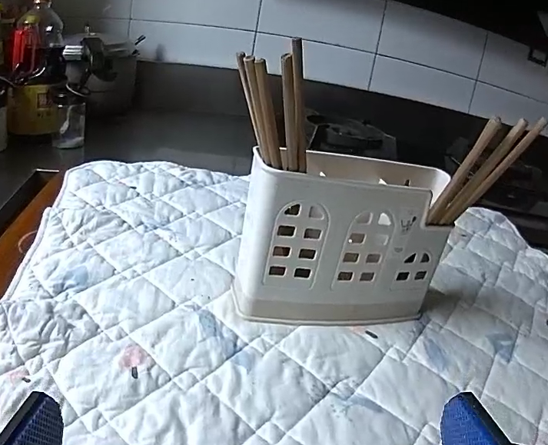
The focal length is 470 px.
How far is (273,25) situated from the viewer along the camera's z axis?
119.3 centimetres

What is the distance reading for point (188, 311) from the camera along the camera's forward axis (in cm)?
42.4

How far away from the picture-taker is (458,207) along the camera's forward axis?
406 mm

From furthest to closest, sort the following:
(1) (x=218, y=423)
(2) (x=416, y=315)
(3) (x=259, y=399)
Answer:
(2) (x=416, y=315), (3) (x=259, y=399), (1) (x=218, y=423)

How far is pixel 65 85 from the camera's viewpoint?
0.796 metres

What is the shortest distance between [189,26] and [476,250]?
2.999ft

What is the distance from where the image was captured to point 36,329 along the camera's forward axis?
350 millimetres

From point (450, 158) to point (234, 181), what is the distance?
75.5 cm

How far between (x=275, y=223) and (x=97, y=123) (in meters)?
0.776

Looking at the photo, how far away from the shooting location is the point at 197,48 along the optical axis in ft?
3.922

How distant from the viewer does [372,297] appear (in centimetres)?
44.4

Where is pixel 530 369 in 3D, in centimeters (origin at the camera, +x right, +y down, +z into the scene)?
(27.0, 14.7, 42.6)

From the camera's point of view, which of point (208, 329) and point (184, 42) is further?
point (184, 42)

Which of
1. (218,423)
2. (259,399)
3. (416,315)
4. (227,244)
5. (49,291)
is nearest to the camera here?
(218,423)

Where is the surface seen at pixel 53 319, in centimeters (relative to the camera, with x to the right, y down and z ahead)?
(-18.6, 8.0, 36.5)

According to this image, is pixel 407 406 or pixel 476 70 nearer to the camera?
pixel 407 406

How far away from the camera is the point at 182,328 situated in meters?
0.400

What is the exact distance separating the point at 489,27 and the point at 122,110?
1.019 m

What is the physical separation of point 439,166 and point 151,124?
28.97 inches

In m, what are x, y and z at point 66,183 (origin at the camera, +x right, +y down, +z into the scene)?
(-0.302, -0.062, 0.647)

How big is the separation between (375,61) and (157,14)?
605 millimetres

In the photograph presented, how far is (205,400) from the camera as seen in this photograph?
0.329 m

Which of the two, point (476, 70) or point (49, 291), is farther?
point (476, 70)
